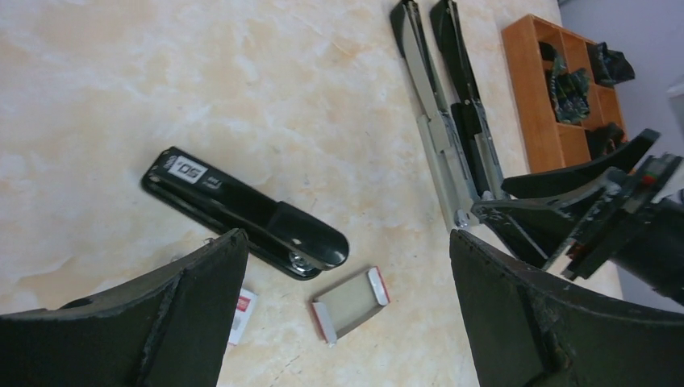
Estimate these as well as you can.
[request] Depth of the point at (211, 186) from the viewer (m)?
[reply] Looks like 0.232 metres.
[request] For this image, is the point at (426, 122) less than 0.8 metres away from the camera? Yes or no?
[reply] yes
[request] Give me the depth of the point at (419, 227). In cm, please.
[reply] I'd estimate 38.3 centimetres.
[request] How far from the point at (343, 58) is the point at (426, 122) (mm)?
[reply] About 123 millimetres apart.
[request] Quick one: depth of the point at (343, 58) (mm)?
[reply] The depth is 369 millimetres.
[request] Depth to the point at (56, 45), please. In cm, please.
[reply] About 23.6 centimetres.
